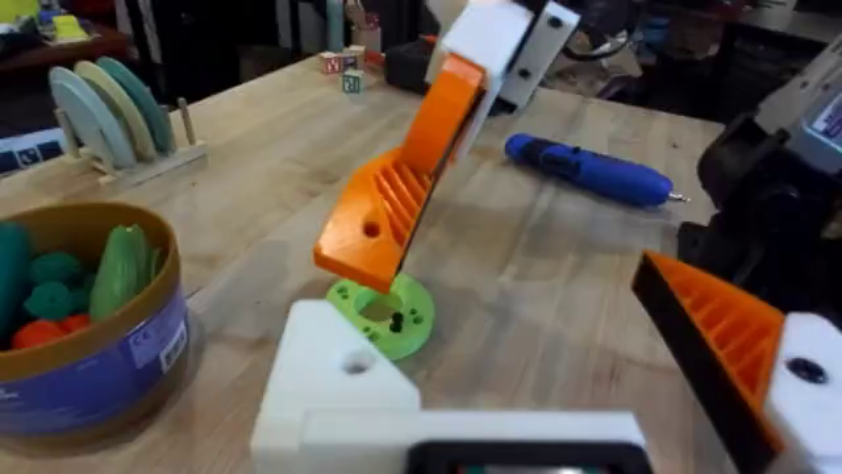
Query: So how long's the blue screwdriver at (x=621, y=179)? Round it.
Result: 0.23 m
